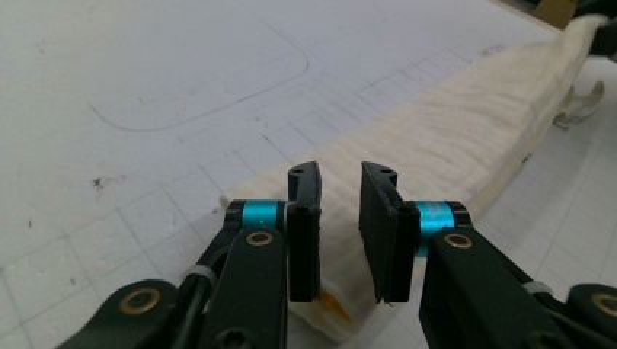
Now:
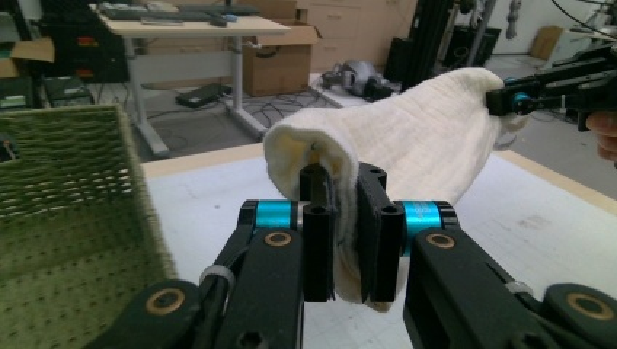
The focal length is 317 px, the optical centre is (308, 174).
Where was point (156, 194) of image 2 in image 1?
out of view
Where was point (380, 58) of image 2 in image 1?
out of view
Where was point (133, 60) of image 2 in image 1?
out of view
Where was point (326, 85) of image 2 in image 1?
out of view
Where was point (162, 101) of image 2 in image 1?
out of view
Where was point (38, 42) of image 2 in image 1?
out of view
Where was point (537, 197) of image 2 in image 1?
[498, 25]
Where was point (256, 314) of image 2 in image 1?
on the gripper
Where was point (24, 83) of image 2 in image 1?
out of view
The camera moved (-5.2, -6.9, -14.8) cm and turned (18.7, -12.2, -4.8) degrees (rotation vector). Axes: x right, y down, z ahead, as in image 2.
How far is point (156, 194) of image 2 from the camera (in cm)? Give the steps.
Same point in image 1: out of view, so can't triangulate
Depth by eye ~ 39.6 cm
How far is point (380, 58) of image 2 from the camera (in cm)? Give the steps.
Same point in image 1: out of view, so can't triangulate
Depth by eye ~ 339.4 cm
